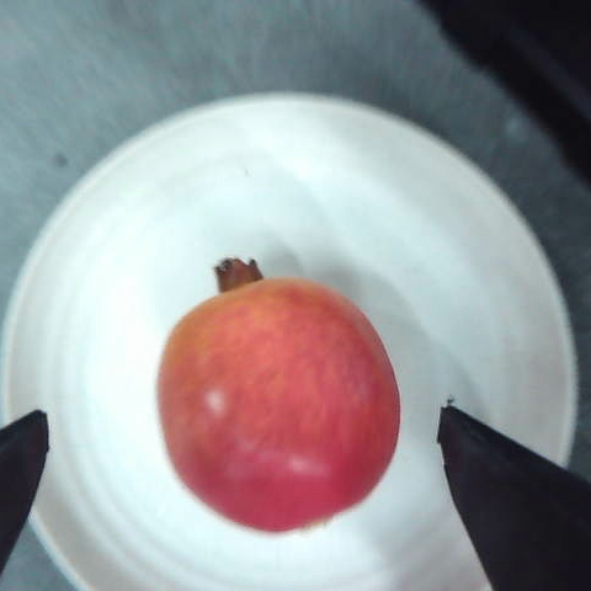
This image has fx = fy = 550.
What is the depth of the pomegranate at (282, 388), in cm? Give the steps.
Physical size: about 7.1 cm
Opposite edges: (236, 520), (320, 285)
Apparent size = sqrt((320 - 236)^2 + (520 - 285)^2) = 250 px
Depth = focal length * physical size / apparent size = 550 * 7.1 / 250 = 15.6 cm
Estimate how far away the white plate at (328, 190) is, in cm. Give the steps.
Physical size: about 21.5 cm
Opposite edges: (3, 342), (570, 342)
Apparent size = 570 - 3 = 567 px
Depth = focal length * physical size / apparent size = 550 * 21.5 / 567 = 20.9 cm
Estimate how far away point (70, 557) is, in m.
0.207
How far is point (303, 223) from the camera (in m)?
0.225
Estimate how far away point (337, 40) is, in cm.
23.3
